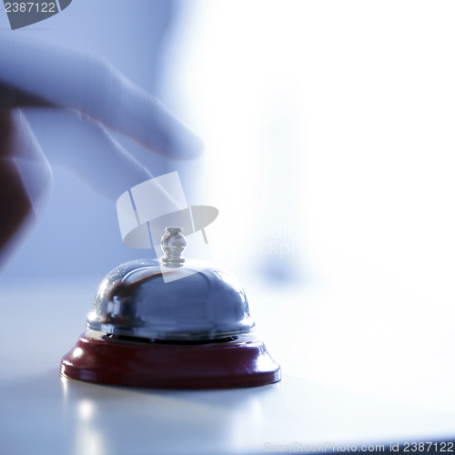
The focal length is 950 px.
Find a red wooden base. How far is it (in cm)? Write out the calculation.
Position in the image: (169, 363)
Edge pixels: (62, 359), (278, 367)
Span in pixels = sqrt((278 - 62)^2 + (367 - 359)^2) = 216 px
Physical span: about 8.3 cm
Distance = focal length * physical span / span in pixels = 950 * 8.3 / 216 = 36.5 cm
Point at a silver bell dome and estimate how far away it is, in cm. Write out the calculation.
Position in the image: (171, 298)
Edge pixels: (96, 297), (246, 300)
Span in pixels = sqrt((246 - 96)^2 + (300 - 297)^2) = 150 px
Physical span: about 5.9 cm
Distance = focal length * physical span / span in pixels = 950 * 5.9 / 150 = 37.4 cm
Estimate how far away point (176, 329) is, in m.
0.368
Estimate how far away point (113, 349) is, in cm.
36.7
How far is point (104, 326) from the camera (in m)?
0.378
